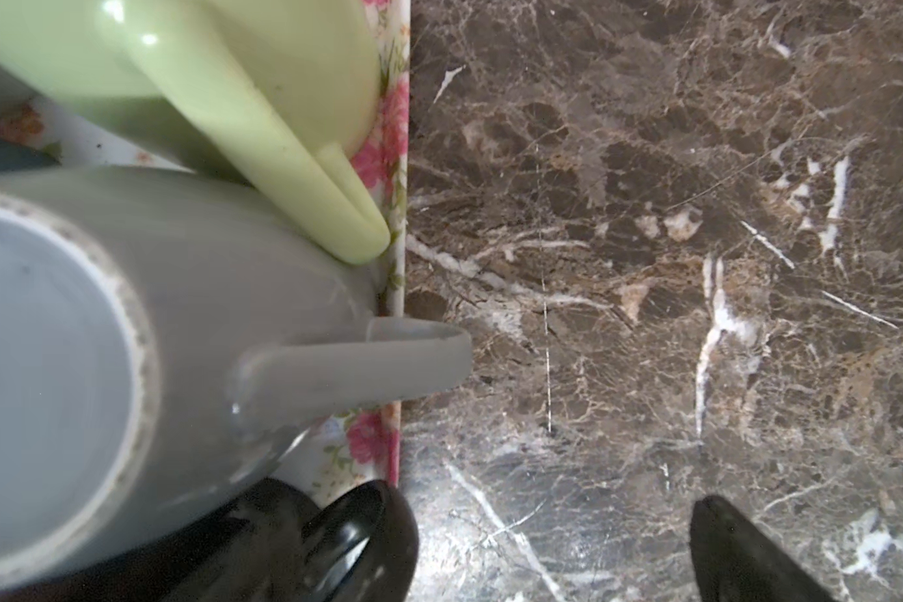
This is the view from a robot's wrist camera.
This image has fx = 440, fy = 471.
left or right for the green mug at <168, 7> The side of the gripper that the green mug at <168, 7> is on is the left.
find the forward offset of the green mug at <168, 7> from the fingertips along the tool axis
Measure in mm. Looking down the gripper's axis, the fingertips are behind the green mug at <168, 7> by 23 mm.
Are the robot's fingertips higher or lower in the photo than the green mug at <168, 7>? In the photo, the robot's fingertips appear lower than the green mug at <168, 7>.
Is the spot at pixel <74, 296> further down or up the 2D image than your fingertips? In the 2D image, the spot at pixel <74, 296> appears further up.
